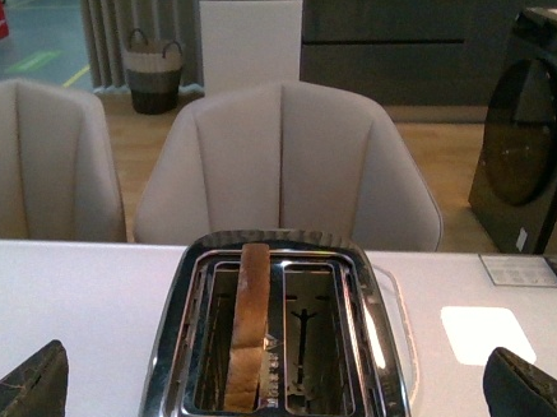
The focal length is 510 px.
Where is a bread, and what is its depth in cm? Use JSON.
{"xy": [249, 334], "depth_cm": 28.7}
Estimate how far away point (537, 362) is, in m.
0.568
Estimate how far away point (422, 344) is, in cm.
59.1
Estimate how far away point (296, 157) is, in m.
0.896
